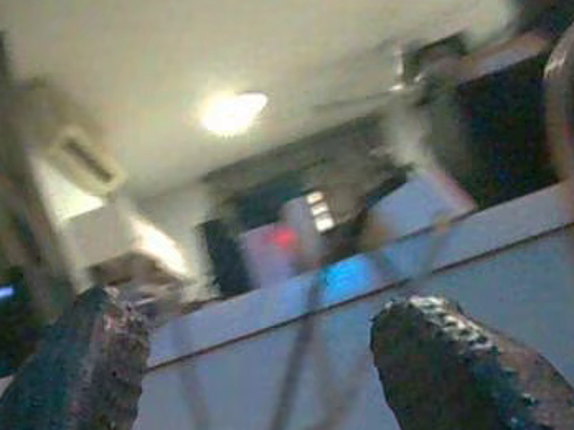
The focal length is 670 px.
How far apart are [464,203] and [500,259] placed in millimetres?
59

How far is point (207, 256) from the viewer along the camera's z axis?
0.650 meters

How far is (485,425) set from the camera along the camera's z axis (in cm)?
7.2

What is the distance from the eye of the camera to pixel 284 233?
2.035 feet

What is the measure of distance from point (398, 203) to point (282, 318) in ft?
0.444

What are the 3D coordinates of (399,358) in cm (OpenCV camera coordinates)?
(1.6, 2.1, 9.8)

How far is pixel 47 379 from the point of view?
2.88 inches

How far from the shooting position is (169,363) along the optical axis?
1.839 feet

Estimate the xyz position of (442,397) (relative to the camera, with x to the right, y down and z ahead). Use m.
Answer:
(0.019, 0.023, 0.083)

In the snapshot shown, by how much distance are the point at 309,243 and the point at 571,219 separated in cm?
21.2

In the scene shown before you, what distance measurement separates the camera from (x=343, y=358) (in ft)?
1.879

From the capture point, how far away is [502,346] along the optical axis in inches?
3.23

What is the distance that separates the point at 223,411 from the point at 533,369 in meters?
0.509

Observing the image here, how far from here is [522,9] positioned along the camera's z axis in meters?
0.807

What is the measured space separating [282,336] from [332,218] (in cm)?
12.3

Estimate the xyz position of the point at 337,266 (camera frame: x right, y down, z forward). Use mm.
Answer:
(41, 44, 573)

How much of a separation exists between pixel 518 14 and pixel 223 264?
453mm

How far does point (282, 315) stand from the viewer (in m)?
0.563
